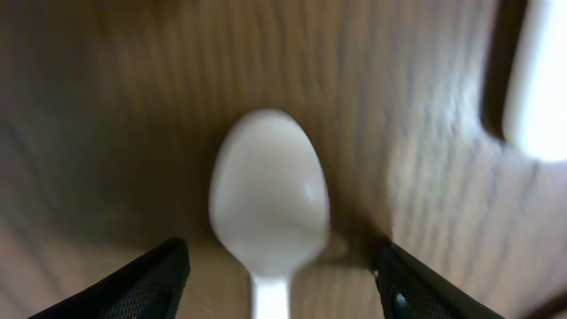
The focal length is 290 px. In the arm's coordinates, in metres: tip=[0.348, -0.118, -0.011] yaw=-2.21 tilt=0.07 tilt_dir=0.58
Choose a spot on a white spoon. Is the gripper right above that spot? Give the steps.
White spoon: at (269, 195)
Where the gripper would land: (280, 263)
Gap right in the picture ≈ -0.003 m
Gap up in the picture ≈ 0.026 m
Picture right, in the arm's axes = (cos(yaw), sin(yaw)) = (cos(-2.21), sin(-2.21)) = (-0.597, -0.803)
Picture up, in the arm's axes = (-sin(yaw), cos(yaw)) = (0.803, -0.597)
Move = gap right × picture right + gap up × picture up = -0.003 × (-0.597, -0.803) + 0.026 × (0.803, -0.597) = (0.023, -0.013) m
New position = tip + move = (0.348, -0.118) + (0.023, -0.013) = (0.371, -0.131) m
Distance to move = √(0.023² + (-0.013)²) = 0.026 m
Lined up (within 0.02 m)? 0.026 ≥ 0.02, so no
